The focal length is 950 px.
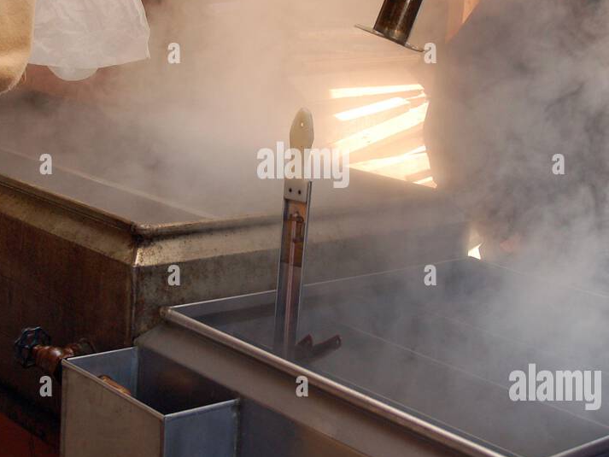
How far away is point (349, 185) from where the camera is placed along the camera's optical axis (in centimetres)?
232

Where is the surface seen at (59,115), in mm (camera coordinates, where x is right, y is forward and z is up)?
(-820, 3155, 377)

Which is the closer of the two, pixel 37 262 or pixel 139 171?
pixel 37 262

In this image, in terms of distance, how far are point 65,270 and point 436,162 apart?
1.23 meters

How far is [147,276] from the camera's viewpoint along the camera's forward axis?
5.43 feet

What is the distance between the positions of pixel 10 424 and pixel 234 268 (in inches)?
22.8

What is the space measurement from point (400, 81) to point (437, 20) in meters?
0.61

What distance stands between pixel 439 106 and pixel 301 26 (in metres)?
1.60

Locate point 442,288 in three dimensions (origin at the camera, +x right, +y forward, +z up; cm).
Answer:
(30, 204, -13)

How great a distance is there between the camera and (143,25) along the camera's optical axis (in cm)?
315

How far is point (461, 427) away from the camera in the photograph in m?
1.61

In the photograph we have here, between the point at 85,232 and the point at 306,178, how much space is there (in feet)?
1.65

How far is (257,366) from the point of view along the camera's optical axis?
1454mm

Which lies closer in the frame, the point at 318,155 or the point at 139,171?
the point at 139,171

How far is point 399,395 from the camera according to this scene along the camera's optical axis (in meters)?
1.69

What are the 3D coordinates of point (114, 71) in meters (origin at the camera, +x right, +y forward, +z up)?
(-0.76, 3.78, 0.63)

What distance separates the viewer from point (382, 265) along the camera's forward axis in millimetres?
2079

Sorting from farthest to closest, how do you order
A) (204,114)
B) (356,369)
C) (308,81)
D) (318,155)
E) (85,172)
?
(308,81)
(204,114)
(318,155)
(85,172)
(356,369)

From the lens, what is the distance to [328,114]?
13.6 feet

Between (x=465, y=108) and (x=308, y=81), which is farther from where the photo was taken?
(x=308, y=81)

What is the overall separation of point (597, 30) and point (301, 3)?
175 cm

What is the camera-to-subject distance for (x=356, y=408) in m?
1.30

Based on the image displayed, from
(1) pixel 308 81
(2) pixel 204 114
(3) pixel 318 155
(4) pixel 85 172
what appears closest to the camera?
(4) pixel 85 172
